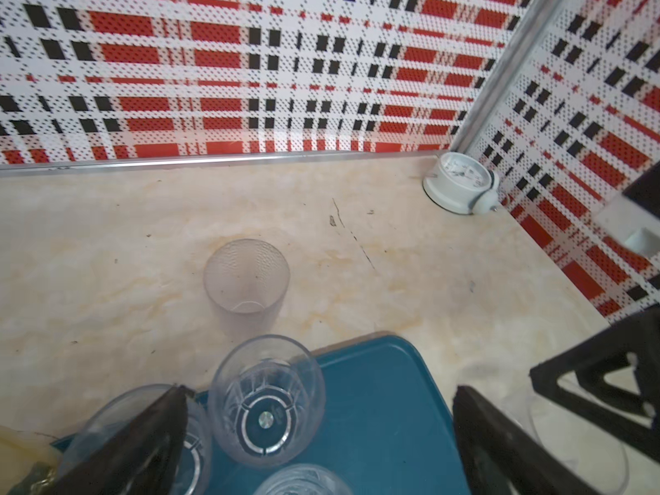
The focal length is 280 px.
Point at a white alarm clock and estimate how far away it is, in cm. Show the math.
Location: (461, 184)
Endpoints: (434, 167), (496, 209)
Span in pixels = sqrt((496 - 434)^2 + (209 - 167)^2) = 75 px
Physical span: about 12.9 cm
Distance from the camera = focal length * physical span / span in pixels = 280 * 12.9 / 75 = 48.2 cm
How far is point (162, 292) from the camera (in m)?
0.333
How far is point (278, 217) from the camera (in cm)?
43.9
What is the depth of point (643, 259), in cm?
44.5
